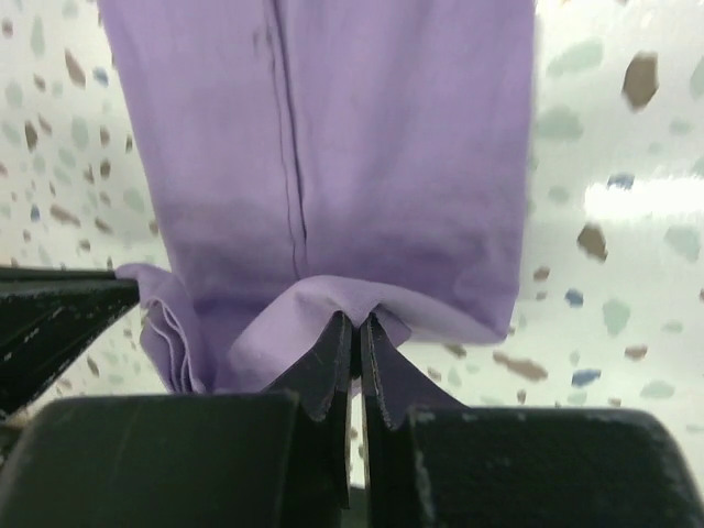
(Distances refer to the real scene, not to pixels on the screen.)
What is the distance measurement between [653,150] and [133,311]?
0.361 metres

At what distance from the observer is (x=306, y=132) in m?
0.230

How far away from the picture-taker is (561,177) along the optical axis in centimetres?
20.0

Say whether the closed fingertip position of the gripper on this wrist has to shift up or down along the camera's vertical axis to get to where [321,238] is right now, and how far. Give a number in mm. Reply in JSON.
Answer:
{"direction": "up", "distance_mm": 37}

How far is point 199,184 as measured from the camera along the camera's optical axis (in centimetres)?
26.9

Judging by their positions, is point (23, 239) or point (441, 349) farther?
point (23, 239)

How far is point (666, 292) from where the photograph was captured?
0.670 feet

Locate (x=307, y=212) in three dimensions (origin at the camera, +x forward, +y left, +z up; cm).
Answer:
(24.6, 3.0, 3.3)

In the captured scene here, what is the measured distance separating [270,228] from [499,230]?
0.433ft

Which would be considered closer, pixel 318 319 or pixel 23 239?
pixel 318 319

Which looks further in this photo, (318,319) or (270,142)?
(270,142)

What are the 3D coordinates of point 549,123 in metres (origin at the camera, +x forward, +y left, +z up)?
(0.193, -0.085, 0.066)

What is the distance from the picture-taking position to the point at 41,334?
0.661 feet

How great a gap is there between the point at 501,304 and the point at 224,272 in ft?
0.578

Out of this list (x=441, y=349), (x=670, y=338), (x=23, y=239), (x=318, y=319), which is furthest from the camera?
(x=23, y=239)

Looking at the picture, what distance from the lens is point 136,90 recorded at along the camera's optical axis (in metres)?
0.260

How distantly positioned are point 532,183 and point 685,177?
61 millimetres

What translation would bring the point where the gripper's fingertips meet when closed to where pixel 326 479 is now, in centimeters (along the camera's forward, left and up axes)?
(-9.1, 0.3, -1.0)

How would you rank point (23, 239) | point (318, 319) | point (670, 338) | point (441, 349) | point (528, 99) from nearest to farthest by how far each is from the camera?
point (318, 319) < point (528, 99) < point (670, 338) < point (441, 349) < point (23, 239)

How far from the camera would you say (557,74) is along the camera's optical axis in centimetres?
18.4

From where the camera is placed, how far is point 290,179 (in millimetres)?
242

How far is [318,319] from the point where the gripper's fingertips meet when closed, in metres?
0.025

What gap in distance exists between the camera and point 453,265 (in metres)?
0.229

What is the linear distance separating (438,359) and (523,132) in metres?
0.138

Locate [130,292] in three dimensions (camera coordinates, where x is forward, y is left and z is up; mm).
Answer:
(225, 121, -11)

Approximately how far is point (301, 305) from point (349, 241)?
79 millimetres

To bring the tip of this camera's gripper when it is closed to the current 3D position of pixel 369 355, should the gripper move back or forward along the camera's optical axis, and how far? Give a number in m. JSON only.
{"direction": "back", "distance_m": 0.047}
